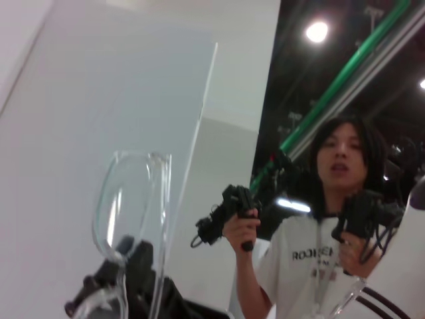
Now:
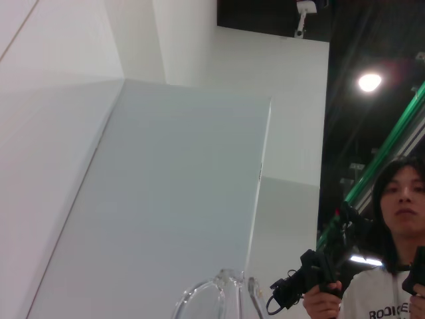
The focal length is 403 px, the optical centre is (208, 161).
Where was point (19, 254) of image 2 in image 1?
out of view
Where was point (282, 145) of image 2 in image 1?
[226, 88]
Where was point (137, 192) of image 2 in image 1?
[67, 122]
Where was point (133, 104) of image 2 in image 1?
[66, 23]
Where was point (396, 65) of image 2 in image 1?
[344, 18]
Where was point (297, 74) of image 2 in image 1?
[247, 14]
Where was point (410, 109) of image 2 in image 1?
[351, 63]
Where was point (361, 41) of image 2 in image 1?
out of view
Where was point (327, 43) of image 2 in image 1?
out of view
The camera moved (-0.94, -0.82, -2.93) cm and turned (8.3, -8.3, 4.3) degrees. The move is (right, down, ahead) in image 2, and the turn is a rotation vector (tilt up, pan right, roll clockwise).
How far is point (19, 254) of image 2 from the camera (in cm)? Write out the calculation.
Match in image 1: out of view, so can't triangulate
Depth by eye: about 71.4 cm
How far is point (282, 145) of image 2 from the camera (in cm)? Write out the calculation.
Match in image 1: (226, 88)
Lens distortion: small
Without the rotation = (226, 88) rotated by (-8.3, 8.3, -4.3) degrees = (281, 143)
Disparity in y = 143 - 145 = -2 px, too small to triangulate
Depth by eye: about 231.8 cm
